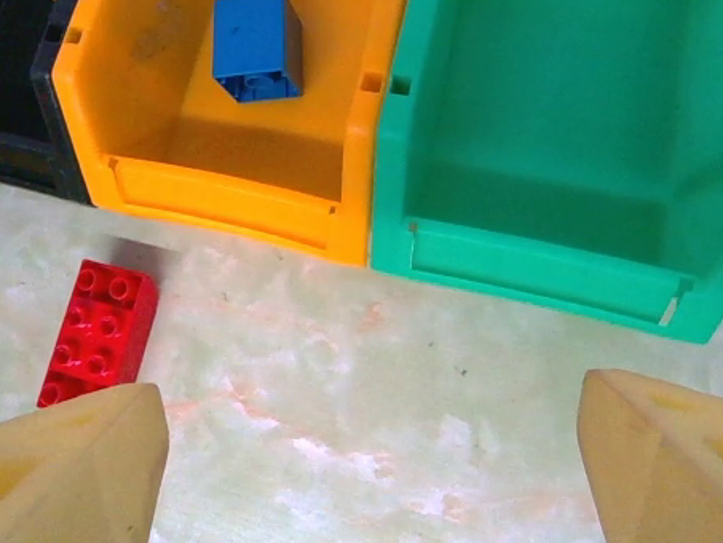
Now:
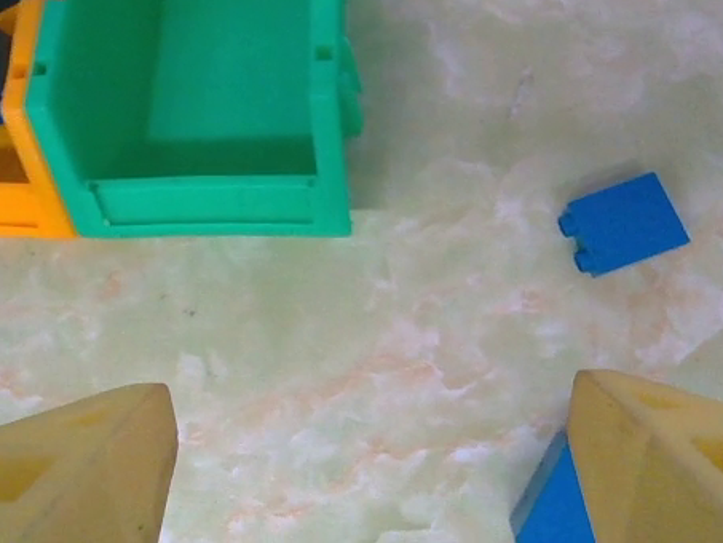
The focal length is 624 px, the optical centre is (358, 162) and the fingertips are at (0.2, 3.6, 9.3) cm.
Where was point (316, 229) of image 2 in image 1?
[662, 330]
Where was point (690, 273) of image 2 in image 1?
out of view
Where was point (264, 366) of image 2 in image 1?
[544, 454]
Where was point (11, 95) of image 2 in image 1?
[357, 109]
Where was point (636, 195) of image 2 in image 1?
out of view
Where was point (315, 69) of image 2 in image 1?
out of view
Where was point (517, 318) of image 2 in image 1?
out of view
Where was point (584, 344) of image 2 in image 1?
out of view
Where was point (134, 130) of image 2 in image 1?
[430, 148]
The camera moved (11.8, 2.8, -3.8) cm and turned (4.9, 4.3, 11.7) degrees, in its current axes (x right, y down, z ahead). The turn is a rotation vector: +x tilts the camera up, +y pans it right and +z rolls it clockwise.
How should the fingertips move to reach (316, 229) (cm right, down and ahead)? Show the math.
Same point in image 1: (662, 330)
Lens distortion: small
Without the rotation = (662, 330) rotated by (-4.9, -4.3, -11.7) degrees = (645, 321)
Disparity in x = 645 - 316 = 329 px
Pixels from centre = 645 - 358 = 287 px
Depth = (focal length * move right - pixels from centre * move ahead) / disparity = (624 * 11.8 - 287 * (-3.8)) / 329 = (7363.2 - (-1090.6)) / 329 = 8453.8 / 329 = 25.7 cm
Right of the camera = (x - centre x) * depth / focal length = (316 - 358) * 25.7 / 624 = -1.7 cm
Down from the camera = (y - centre y) * depth / focal length = (229 - 162) * 25.7 / 624 = 2.8 cm
Offset = (right, down, depth) - fingertips = (-1.7, 2.8, 25.7) - (0.2, 3.6, 9.3) = (-1.9, -0.8, 16.4) cm
Would closing now pinch that exact spot? no
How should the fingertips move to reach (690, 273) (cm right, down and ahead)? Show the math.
Same point in image 1: out of view, so can't triangulate
Depth by eye ≈ 25.6 cm
Right of the camera = (x - centre x) * depth / focal length = (690 - 358) * 25.6 / 624 = 13.6 cm
Down from the camera = (y - centre y) * depth / focal length = (273 - 162) * 25.6 / 624 = 4.6 cm
Offset = (right, down, depth) - fingertips = (13.6, 4.6, 25.6) - (0.2, 3.6, 9.3) = (13.4, 1.0, 16.3) cm
Would closing now pinch that exact spot? no
